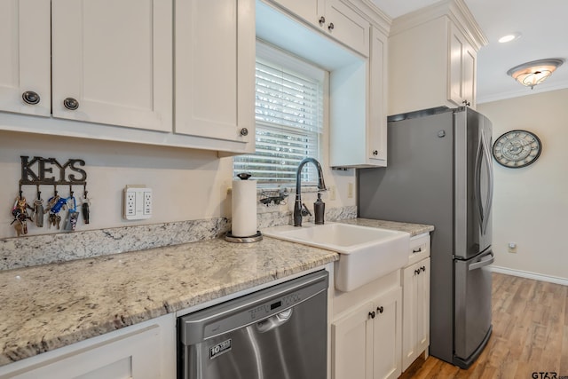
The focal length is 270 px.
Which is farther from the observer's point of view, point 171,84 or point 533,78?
point 533,78

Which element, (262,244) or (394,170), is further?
(394,170)

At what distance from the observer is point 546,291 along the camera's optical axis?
310 cm

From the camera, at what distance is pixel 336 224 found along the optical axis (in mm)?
1895

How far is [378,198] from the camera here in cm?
225

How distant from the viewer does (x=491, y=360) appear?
6.28 feet

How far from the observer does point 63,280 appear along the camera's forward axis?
0.81 metres

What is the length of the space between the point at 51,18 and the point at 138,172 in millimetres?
584

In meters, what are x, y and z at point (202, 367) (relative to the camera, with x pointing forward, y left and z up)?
(0.71, 0.21, -0.47)

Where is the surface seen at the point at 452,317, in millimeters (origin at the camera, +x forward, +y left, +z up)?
(1839, -1137, -864)

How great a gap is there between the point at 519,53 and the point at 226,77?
3.04 metres

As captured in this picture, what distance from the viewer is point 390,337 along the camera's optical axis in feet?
4.92

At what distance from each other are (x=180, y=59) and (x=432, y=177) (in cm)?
176

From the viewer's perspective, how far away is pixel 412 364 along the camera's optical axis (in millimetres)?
1851

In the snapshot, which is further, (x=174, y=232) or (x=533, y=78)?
(x=533, y=78)

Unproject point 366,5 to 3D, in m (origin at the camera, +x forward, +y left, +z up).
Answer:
(1.86, -0.57, 1.26)

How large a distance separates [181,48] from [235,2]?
366 millimetres

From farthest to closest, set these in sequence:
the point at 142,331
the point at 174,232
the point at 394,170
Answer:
1. the point at 394,170
2. the point at 174,232
3. the point at 142,331

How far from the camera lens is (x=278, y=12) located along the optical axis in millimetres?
1390

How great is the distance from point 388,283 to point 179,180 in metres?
1.23

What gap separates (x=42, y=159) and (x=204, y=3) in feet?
2.74

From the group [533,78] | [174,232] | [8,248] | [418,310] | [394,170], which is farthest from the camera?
[533,78]

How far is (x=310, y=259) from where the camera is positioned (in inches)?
41.4
